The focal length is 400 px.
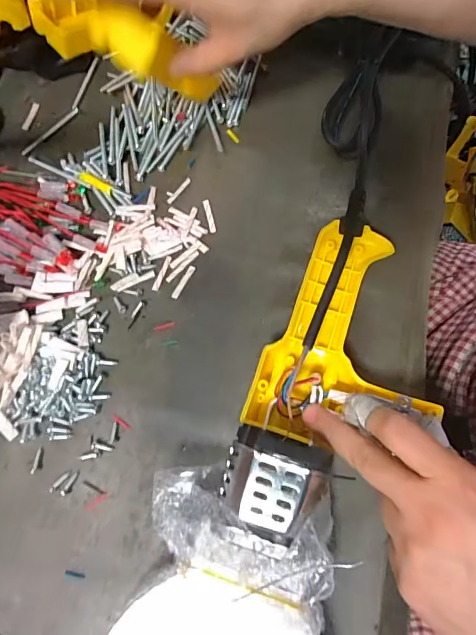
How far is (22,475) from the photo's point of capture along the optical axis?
27.4 centimetres

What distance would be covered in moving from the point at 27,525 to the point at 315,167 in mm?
326

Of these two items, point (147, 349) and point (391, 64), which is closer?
point (147, 349)

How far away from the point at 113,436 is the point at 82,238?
5.71 inches

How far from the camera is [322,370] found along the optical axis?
0.898 ft

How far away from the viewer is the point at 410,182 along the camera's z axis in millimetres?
332

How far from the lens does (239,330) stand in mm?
293

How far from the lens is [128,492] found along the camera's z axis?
0.878 feet

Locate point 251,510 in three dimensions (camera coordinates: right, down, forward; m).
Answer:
(0.008, 0.099, 0.218)

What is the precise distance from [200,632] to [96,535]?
84 millimetres

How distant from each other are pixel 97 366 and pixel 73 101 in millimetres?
243

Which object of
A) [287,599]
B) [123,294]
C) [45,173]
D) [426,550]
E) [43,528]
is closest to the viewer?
[426,550]

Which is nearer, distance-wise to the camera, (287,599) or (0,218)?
(287,599)

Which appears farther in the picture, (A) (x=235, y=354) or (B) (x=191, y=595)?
(A) (x=235, y=354)

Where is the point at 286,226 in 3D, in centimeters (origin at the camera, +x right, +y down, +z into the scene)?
(3.9, -7.4, 31.6)

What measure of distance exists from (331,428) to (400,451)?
0.141 ft

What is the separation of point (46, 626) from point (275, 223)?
291 mm

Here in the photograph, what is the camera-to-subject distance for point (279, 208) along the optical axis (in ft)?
1.051

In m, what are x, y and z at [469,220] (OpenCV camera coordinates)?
(0.582, -0.246, 0.948)

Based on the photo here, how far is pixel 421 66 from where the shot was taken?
356mm

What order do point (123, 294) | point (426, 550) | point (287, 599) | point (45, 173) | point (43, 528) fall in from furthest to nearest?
point (45, 173)
point (123, 294)
point (43, 528)
point (287, 599)
point (426, 550)

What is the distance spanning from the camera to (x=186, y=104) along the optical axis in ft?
1.121

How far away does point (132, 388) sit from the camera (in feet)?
0.938
